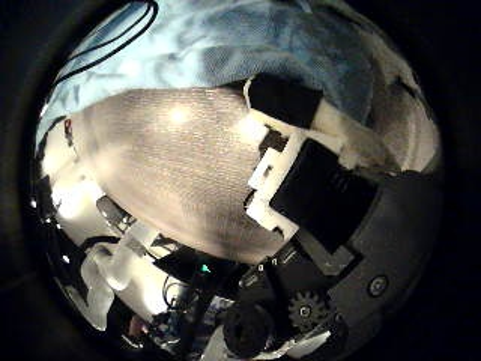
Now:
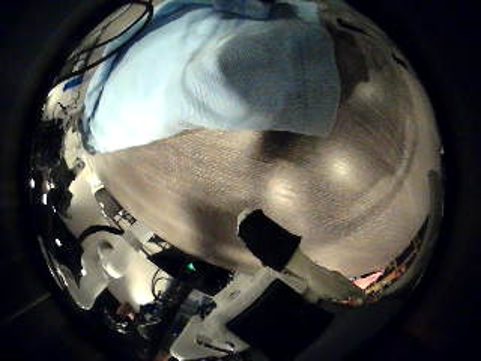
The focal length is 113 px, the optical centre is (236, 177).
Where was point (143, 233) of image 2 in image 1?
[145, 234]
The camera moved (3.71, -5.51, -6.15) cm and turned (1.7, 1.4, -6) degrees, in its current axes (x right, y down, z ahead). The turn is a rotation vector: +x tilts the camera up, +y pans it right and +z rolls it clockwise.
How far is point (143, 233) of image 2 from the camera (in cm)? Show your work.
Same point in image 1: (145, 234)
Lens distortion: too large to triangulate
Depth by eye: about 34.4 cm
